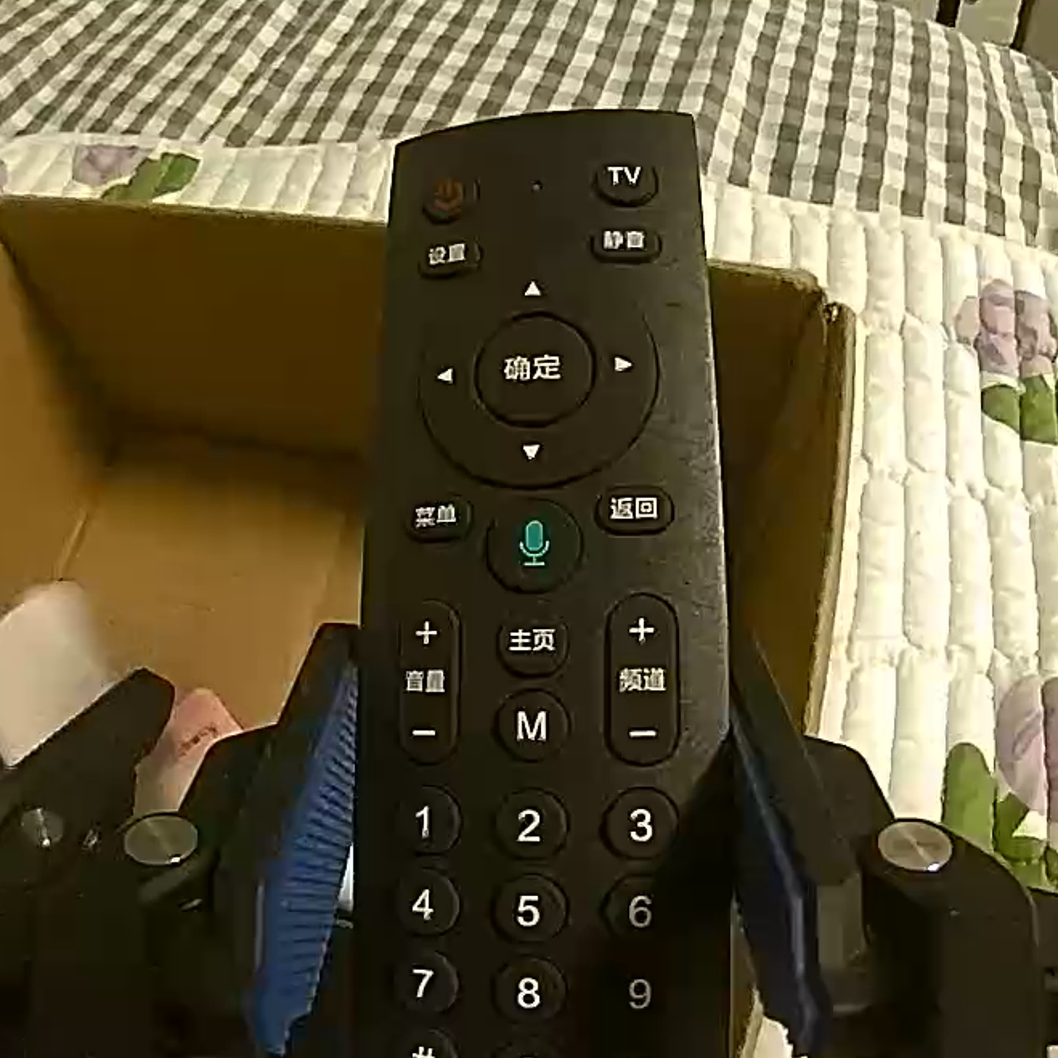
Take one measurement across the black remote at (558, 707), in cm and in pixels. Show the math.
Actual size ≈ 4.0 cm
Opposite edges: (364, 706), (727, 708)
Size in pixels = √((727 − 364)² + (708 − 706)²) = 363 px
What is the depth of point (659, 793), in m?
0.097
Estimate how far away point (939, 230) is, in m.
0.367
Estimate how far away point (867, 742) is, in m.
0.247
